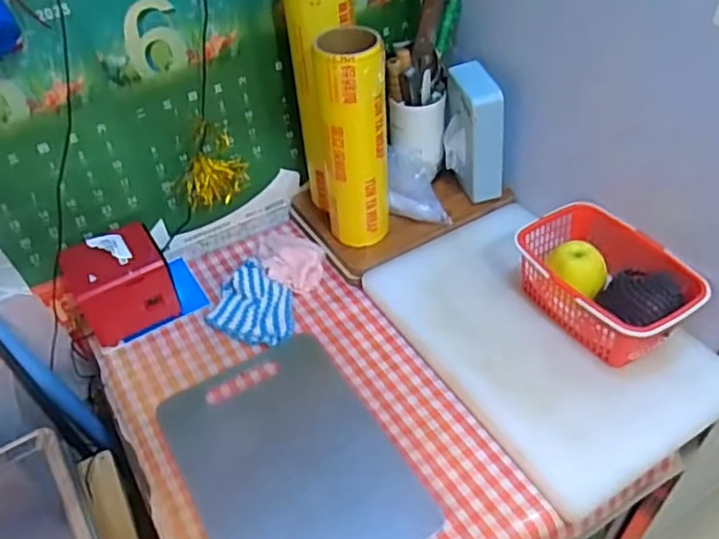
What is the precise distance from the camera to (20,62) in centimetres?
77.5

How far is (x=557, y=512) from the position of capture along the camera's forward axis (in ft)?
2.362

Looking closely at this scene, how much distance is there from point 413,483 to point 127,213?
0.574m

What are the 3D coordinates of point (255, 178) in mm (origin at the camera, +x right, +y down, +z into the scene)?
(-177, -154, 1069)

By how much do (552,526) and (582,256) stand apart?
1.138 feet

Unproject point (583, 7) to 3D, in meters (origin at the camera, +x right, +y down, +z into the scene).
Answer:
(0.310, -0.362, 0.868)

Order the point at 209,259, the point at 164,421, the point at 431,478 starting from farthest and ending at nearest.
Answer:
the point at 209,259 → the point at 164,421 → the point at 431,478

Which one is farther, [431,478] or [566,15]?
[566,15]

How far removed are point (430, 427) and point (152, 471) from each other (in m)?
0.356

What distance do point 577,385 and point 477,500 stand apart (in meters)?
0.196

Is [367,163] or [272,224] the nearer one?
[367,163]

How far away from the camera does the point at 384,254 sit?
1.034 metres

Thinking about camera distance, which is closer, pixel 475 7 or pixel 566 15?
pixel 566 15

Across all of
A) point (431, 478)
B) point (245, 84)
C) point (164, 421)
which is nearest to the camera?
point (431, 478)

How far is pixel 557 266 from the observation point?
83.8cm

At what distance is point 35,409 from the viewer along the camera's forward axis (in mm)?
1067

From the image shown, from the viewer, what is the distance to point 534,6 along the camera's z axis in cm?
93.1

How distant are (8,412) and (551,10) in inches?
41.22

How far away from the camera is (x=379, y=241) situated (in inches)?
39.63

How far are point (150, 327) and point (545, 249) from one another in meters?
0.595

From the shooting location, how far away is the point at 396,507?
2.406ft

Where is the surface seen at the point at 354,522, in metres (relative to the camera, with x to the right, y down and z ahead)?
(-0.006, 0.293, 0.729)

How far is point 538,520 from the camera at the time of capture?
28.00 inches
